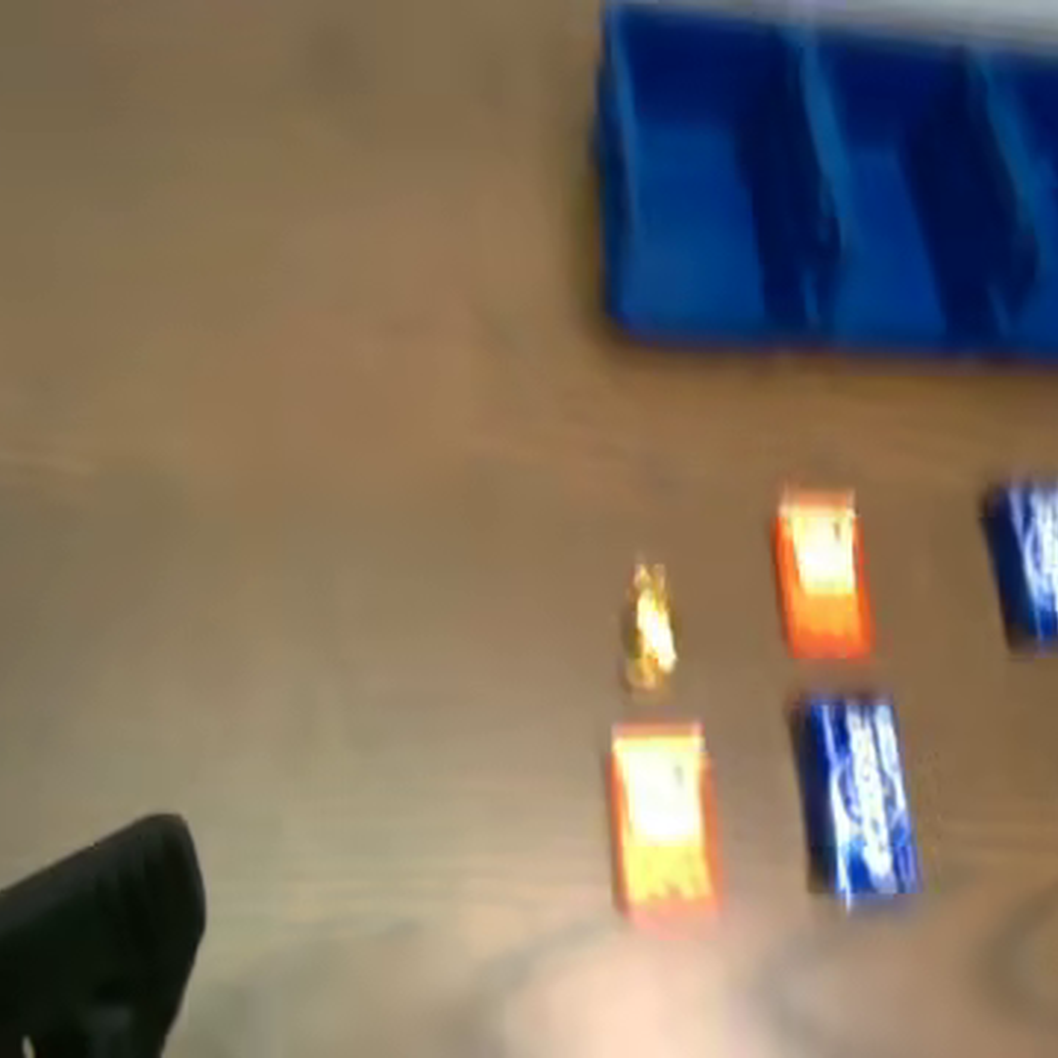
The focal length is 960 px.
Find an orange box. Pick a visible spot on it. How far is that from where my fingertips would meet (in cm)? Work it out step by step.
Where the fingertips would meet: pixel (640, 884), depth ≈ 9.6 cm
Orange box: pixel (818, 530), depth ≈ 44.7 cm
Ahead = object depth − fingertip depth = 44.7 − 9.6 = 35.1 cm
Right of the fingertips ≈ 8.5 cm
Down from the fingertips ≈ -3.6 cm
Total distance = √(ahead² + right² + down²) = √(35.1² + 8.5² + (-3.6)²) = 36.3 cm
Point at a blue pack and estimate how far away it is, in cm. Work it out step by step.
Location: (865, 853)
Opposite edges: (839, 696), (870, 897)
Apparent span = √((870 − 839)² + (897 − 696)²) = 203 px
Physical span ≈ 7.9 cm
Depth = focal length × physical span / apparent span = 960 × 7.9 / 203 = 37.4 cm
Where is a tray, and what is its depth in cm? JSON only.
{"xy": [883, 192], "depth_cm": 54.3}
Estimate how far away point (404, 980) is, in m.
0.34
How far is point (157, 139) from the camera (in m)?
0.46
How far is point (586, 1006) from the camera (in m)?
0.35
